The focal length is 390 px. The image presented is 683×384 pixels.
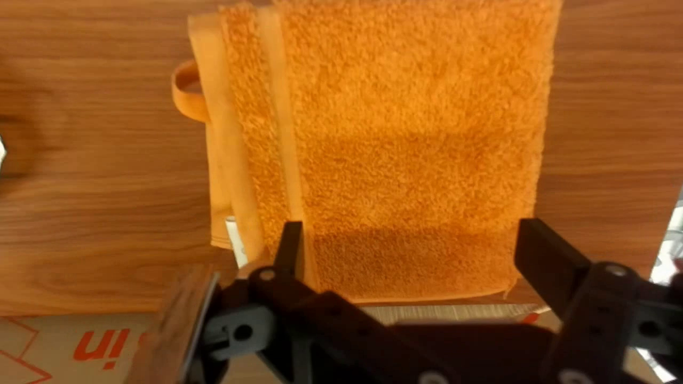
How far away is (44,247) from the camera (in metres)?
0.282

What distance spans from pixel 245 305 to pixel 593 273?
4.06 inches

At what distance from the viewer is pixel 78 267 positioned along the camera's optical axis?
11.40 inches

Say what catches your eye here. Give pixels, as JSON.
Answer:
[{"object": "towel", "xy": [416, 122]}]

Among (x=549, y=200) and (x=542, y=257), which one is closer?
(x=542, y=257)

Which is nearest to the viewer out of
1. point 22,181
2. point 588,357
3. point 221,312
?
point 588,357

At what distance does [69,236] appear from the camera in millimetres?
279

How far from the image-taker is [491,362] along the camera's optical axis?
0.279 feet

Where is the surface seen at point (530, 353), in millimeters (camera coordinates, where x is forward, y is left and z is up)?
(88, -42, -36)

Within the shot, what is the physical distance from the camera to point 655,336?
0.114m

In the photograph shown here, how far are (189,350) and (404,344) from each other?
46mm

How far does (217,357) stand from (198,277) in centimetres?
2.4

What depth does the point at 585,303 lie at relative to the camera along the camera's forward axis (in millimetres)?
96

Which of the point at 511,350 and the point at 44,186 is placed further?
the point at 44,186

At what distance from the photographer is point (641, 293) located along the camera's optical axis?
113 mm

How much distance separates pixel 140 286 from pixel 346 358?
27.1 cm

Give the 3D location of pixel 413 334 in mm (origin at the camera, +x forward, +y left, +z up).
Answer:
(92, -16, -33)

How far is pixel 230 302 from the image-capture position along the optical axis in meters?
0.112
